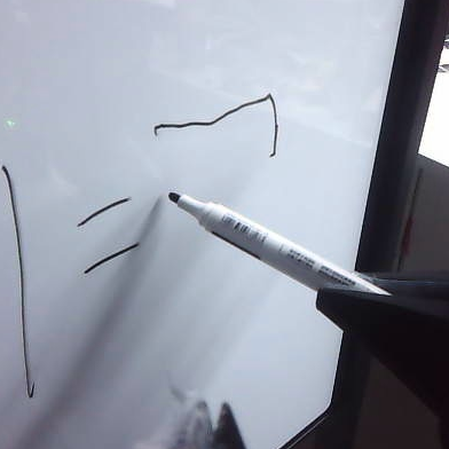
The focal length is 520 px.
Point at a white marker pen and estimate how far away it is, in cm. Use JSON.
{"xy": [236, 230], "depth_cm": 24.9}
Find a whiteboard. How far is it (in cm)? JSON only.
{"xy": [40, 56], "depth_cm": 19.9}
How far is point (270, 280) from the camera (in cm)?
37.2
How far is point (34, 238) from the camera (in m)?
0.229
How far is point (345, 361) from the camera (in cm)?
51.9
